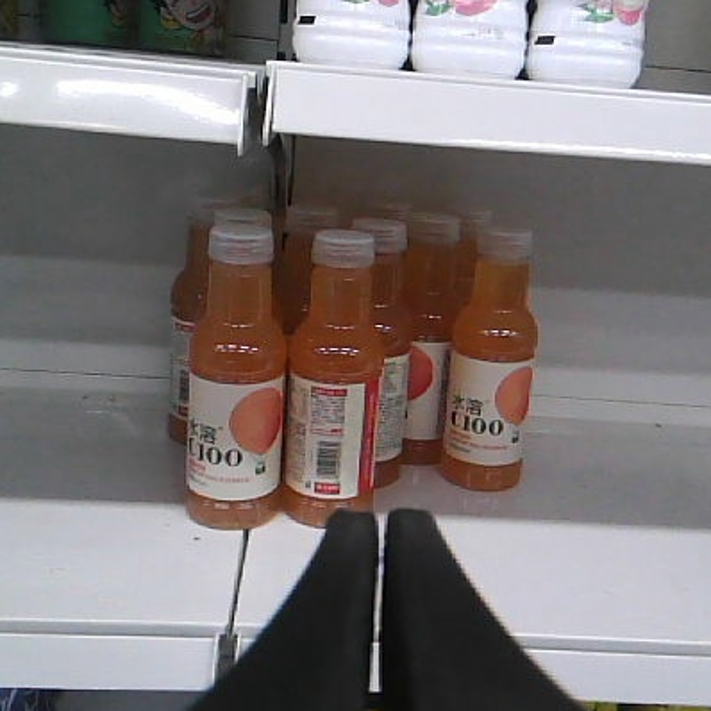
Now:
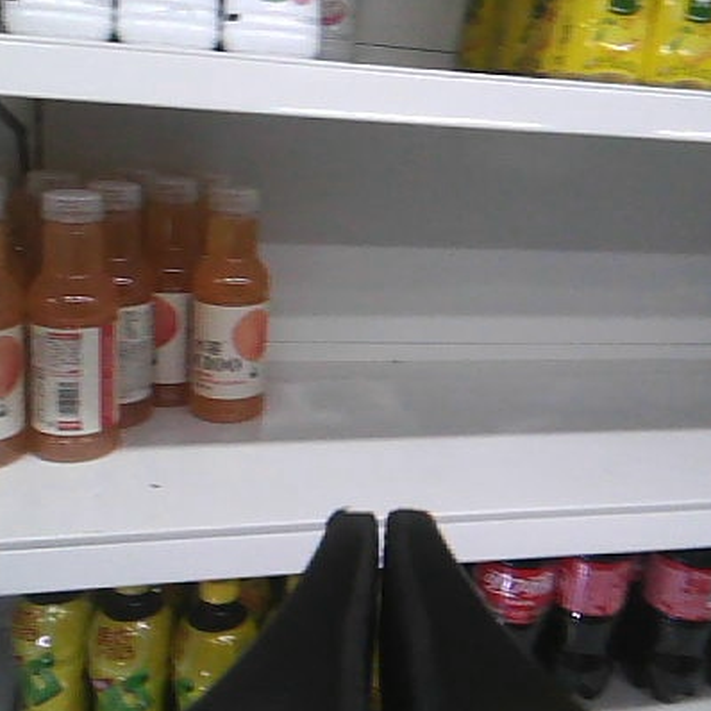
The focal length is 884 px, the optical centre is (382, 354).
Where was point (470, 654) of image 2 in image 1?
on the gripper
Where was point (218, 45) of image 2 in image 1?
[522, 73]
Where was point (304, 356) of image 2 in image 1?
[553, 411]
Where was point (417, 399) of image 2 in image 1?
[693, 473]
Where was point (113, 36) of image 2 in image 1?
[407, 63]
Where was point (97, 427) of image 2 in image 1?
[354, 492]
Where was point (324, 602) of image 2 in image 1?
on the gripper
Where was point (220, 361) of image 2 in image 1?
[479, 422]
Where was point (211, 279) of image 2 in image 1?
[474, 330]
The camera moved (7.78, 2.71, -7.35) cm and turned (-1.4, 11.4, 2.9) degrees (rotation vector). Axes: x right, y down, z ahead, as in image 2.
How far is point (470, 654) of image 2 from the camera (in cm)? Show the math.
Same point in image 1: it moves with the camera, so can't triangulate
Depth ≈ 8.2 cm
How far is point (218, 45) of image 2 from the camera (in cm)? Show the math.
Same point in image 1: (522, 73)
Lens distortion: small
Without the rotation = (522, 73) rotated by (1.4, -11.4, -2.9) degrees = (331, 50)
Shift in x = 331 - 218 = 113 px
Pixels from centre = 331 - 382 = -51 px
Depth = (focal length * move right - pixels from centre * move ahead) / shift = (884 * 7.78 - (-51) * (-7.35)) / 113 = (6877.52 - 374.85) / 113 = 6502.67 / 113 = 57.5 cm
